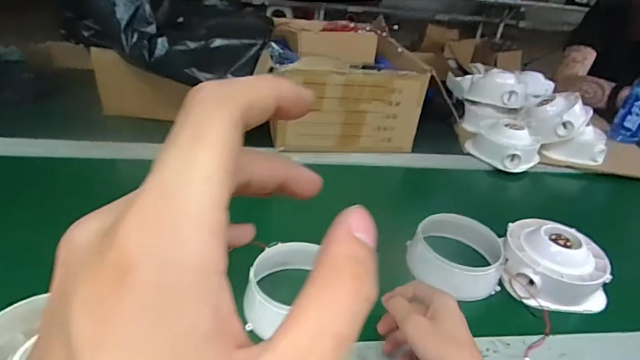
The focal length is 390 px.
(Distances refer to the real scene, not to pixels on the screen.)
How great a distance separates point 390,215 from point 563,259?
365mm

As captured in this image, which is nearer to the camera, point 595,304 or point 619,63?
point 595,304

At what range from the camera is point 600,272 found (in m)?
0.501

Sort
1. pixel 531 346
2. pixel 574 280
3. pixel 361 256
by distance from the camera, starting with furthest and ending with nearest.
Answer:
pixel 574 280
pixel 531 346
pixel 361 256

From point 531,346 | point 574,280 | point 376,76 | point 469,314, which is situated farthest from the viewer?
point 376,76

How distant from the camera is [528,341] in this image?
1.477 feet

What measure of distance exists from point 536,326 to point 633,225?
699mm

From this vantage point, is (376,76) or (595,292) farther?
(376,76)

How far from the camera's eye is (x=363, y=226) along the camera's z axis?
0.410ft

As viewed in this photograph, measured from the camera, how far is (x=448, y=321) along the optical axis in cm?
35.1

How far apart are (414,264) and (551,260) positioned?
18.1cm

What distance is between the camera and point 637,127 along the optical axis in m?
0.906

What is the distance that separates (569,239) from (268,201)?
19.44 inches

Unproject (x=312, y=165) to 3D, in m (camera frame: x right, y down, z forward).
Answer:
(-0.014, -0.029, 0.774)

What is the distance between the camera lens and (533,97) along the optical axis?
0.947 metres

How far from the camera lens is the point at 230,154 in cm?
10.3

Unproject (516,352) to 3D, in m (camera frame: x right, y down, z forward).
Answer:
(0.219, 0.192, 0.436)

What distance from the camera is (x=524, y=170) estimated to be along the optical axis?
2.600 feet

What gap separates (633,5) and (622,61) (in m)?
0.197

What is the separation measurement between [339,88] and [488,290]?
1.361 ft

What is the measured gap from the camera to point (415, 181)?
0.818m

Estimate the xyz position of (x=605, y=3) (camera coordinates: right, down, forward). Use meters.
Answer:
(0.821, -0.508, 1.132)

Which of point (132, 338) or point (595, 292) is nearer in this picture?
point (132, 338)
